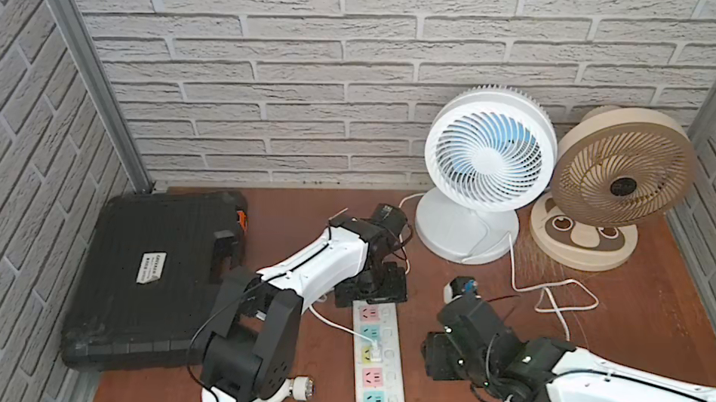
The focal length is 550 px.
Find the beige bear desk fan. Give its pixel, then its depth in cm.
(616, 172), 92.2 cm
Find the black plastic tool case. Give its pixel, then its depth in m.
(158, 273), 0.983 m
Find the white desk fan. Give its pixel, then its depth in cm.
(489, 150), 90.8 cm
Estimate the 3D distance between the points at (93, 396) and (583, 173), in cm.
92.2
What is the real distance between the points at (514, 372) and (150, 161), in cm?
95.3
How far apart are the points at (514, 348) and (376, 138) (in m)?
0.641
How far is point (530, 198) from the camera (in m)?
0.947
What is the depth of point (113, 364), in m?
0.909
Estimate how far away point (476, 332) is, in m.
0.649
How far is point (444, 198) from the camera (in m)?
0.993
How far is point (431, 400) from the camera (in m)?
0.920
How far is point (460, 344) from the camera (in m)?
0.674
